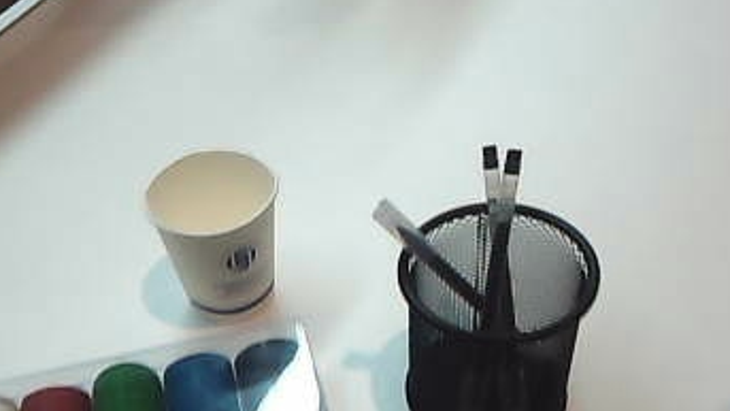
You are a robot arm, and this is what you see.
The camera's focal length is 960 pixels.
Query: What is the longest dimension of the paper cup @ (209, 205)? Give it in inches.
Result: 3.6in.
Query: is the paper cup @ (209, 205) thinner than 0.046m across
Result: No.
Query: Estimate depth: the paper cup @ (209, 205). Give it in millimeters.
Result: 554mm.
